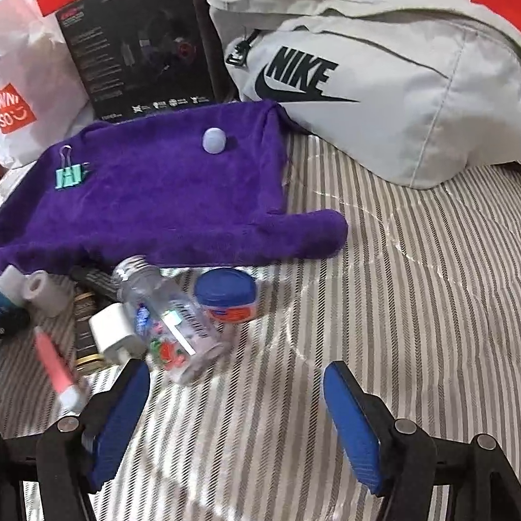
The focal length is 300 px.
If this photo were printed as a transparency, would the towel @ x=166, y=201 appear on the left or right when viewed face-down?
Right
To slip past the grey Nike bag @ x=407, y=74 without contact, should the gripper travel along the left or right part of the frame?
Left
